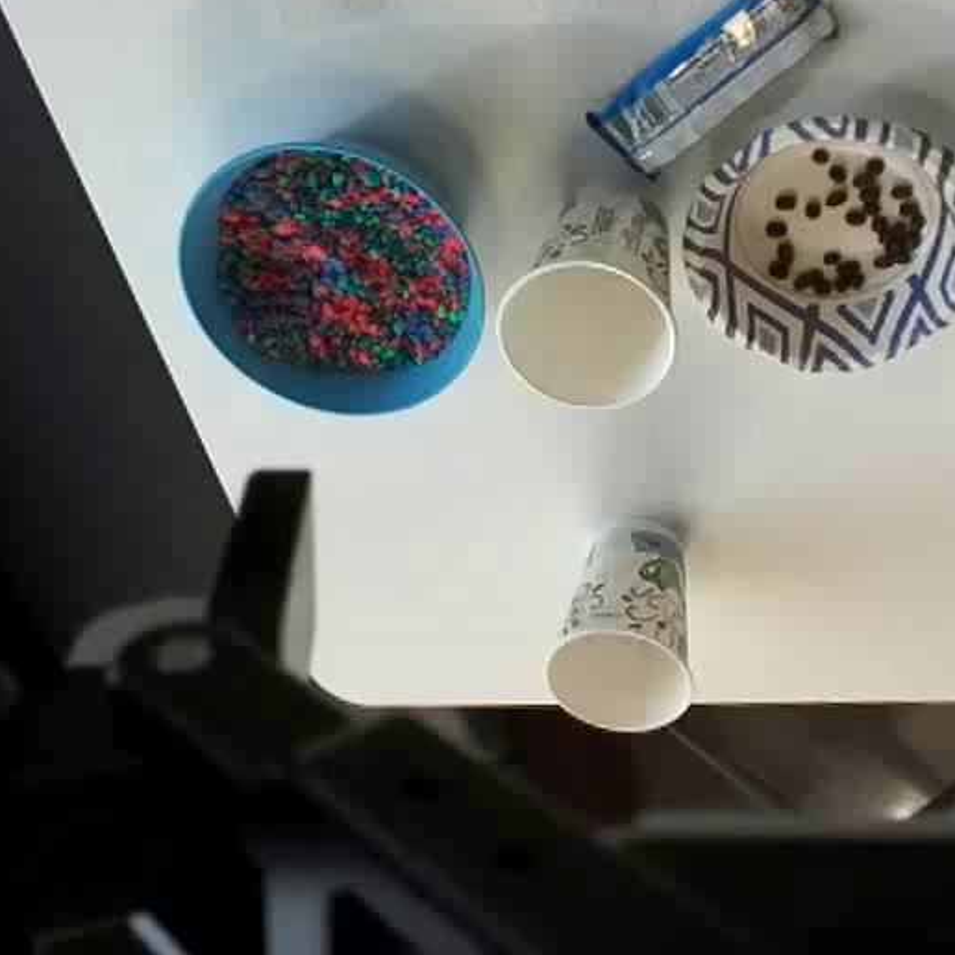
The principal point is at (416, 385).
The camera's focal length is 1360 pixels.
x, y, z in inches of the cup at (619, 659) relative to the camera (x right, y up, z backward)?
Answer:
(4.9, -6.7, -33.2)
